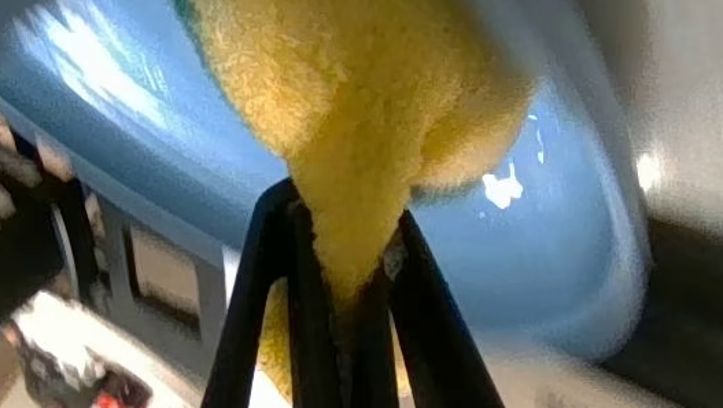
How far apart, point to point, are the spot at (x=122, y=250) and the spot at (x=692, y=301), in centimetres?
Somewhere around 29.5 centimeters.
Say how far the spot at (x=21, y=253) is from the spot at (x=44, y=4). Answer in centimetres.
Looks like 26.0 centimeters.
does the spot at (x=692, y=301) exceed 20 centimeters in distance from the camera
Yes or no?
yes
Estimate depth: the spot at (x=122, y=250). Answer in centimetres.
Close to 49.3 centimeters.
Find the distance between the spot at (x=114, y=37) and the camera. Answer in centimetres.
I'd say 23.7 centimeters.
